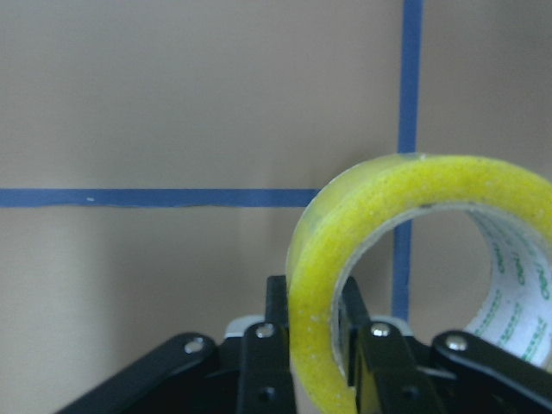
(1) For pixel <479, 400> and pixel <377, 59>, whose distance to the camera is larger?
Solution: Pixel <377, 59> is further away.
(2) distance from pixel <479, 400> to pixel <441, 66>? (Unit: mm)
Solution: Straight line: 144 mm.
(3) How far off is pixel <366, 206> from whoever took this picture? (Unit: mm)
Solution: 128 mm or so.
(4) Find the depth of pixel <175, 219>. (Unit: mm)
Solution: Roughly 188 mm.
